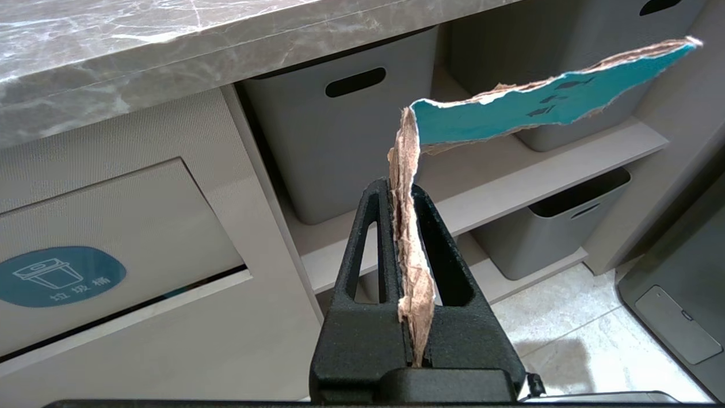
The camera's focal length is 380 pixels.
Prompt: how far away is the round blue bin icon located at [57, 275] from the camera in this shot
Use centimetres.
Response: 36 centimetres.

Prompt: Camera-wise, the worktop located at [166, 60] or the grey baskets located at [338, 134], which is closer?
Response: The worktop.

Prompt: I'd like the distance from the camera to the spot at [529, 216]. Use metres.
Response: 0.79 metres.

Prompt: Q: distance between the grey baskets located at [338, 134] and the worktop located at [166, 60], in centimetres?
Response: 30 centimetres.

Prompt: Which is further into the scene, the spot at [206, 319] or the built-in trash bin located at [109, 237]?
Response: The spot at [206, 319].

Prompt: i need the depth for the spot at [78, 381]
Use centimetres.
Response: 47 centimetres.

